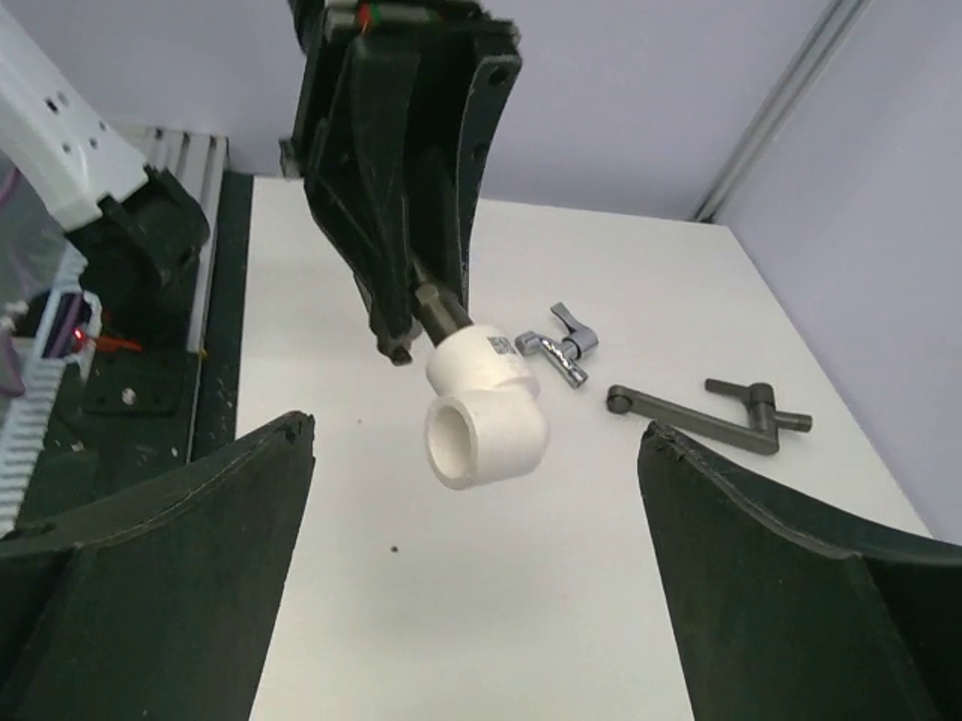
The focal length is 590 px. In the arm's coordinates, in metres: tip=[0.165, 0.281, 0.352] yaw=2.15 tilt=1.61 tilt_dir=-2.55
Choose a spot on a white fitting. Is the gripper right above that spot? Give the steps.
White fitting: at (486, 428)
Where the gripper would land: (352, 713)
Error right in the picture ≈ 0.013 m
Error up in the picture ≈ 0.026 m
Picture right, in the arm's axes = (cos(yaw), sin(yaw)) = (cos(2.15), sin(2.15)) = (-0.547, 0.837)
Picture up, in the arm's axes = (-sin(yaw), cos(yaw)) = (-0.837, -0.547)
Move = error right × picture right + error up × picture up = 0.013 × (-0.547, 0.837) + 0.026 × (-0.837, -0.547) = (-0.029, -0.003) m
Goal = tip + move = (0.165, 0.281) + (-0.029, -0.003) = (0.136, 0.278) m
Length of the move = √((-0.029)² + (-0.003)²) = 0.029 m
Lined up (within 0.02 m)? 0.029 ≥ 0.02, so no
